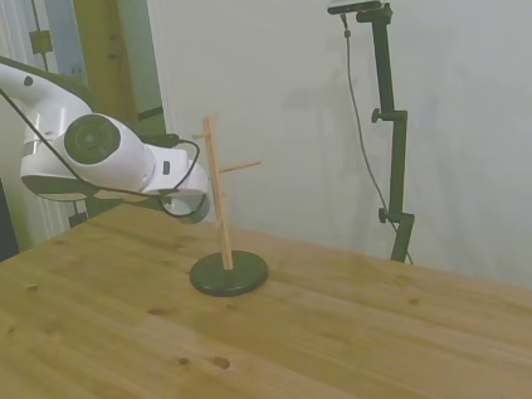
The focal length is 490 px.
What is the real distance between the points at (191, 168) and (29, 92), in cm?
26.6
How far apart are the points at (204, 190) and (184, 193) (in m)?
0.04
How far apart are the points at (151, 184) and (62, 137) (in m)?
0.16
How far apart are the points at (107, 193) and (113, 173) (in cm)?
19.1
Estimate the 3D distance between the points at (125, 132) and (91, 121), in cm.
4.6
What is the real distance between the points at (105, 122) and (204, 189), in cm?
23.4
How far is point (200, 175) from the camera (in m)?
0.79
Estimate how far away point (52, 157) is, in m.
0.65
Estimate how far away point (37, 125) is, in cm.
68.9
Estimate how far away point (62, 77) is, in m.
0.70
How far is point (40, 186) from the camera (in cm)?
67.0
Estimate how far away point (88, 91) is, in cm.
72.8
